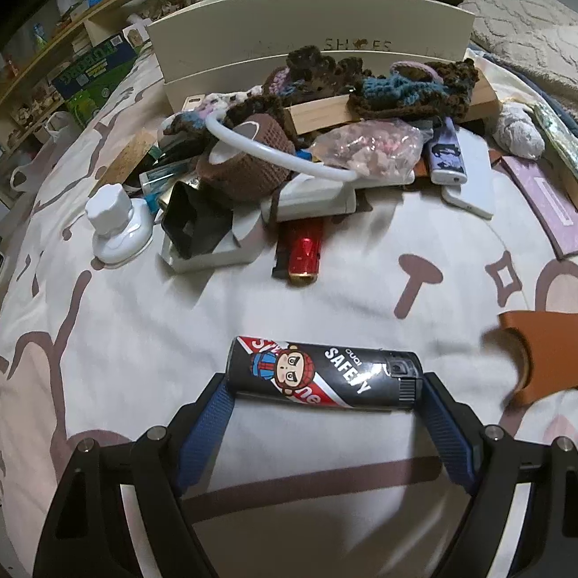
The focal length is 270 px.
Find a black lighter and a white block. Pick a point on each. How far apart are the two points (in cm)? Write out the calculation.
Black lighter: at (325, 376), depth ≈ 10.2 cm
White block: at (311, 200), depth ≈ 12.0 cm
Gap in the image plane ≈ 7.6 cm
Depth gap = 12.0 - 10.2 = 1.8 cm
Total distance = sqrt(gap in the image plane^2 + depth gap^2) = sqrt(7.6^2 + 1.8^2) = 7.8 cm
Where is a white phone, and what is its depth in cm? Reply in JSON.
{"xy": [471, 182], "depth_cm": 14.4}
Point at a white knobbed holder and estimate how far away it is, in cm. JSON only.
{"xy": [118, 226], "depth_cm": 12.4}
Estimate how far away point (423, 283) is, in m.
0.13
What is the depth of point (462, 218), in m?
0.14
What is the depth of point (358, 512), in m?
0.09
